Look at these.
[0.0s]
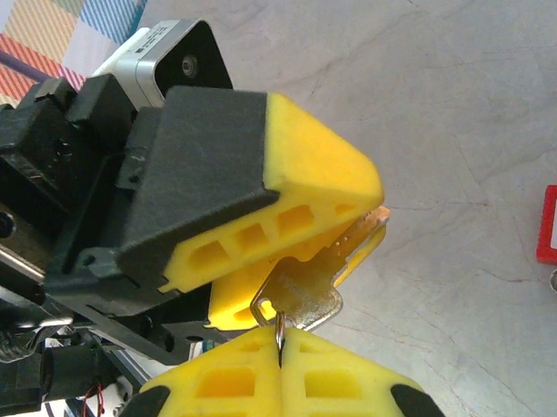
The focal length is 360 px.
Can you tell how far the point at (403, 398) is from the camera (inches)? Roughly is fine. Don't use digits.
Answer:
Two inches.
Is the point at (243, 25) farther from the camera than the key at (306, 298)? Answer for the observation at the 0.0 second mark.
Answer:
Yes.
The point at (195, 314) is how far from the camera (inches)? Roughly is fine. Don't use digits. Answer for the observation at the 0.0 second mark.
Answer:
Four inches.
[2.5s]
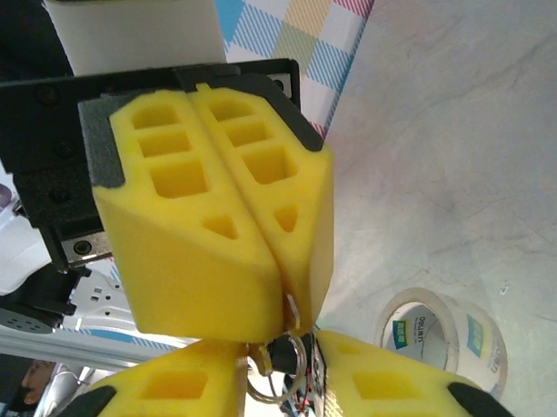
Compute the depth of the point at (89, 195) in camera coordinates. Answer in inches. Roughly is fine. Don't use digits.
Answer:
Four inches.
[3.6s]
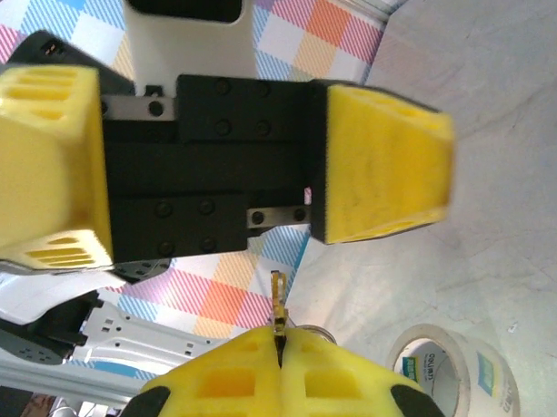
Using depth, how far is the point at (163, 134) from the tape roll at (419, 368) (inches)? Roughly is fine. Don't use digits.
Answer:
Thirteen inches.
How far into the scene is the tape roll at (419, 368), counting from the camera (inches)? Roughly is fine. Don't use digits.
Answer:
Thirteen inches.
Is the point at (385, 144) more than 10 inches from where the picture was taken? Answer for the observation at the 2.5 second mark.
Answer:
Yes.
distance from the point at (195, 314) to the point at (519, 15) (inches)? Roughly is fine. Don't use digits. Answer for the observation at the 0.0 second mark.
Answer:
Twelve inches.
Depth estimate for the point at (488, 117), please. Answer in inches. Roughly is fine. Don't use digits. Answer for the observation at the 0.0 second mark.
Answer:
Ten inches.
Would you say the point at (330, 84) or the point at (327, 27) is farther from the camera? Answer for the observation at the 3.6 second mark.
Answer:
The point at (327, 27).
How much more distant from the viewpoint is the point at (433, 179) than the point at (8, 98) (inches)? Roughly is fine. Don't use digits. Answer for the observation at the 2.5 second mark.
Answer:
Thirteen inches.
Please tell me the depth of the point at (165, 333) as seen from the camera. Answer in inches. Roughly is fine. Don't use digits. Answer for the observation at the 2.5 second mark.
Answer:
Three inches.
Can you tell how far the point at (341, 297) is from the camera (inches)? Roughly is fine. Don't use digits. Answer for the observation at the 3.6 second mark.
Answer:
Twenty-two inches.
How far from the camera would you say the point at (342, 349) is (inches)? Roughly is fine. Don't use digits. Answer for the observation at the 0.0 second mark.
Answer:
Three inches.
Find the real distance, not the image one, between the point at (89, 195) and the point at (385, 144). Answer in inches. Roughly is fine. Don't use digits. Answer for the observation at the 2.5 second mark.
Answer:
Nineteen inches.
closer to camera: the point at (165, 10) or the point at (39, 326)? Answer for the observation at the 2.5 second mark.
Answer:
The point at (165, 10).
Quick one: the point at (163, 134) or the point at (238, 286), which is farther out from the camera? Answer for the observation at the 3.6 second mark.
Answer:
The point at (238, 286).
